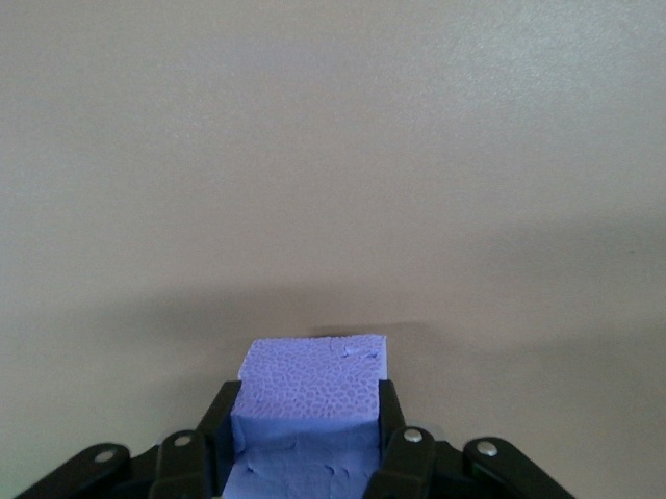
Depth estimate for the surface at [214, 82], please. 19.8 cm
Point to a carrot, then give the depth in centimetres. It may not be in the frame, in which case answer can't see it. can't see it
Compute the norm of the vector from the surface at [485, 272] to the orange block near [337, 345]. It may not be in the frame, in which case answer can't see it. can't see it
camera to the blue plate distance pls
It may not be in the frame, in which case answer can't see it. can't see it
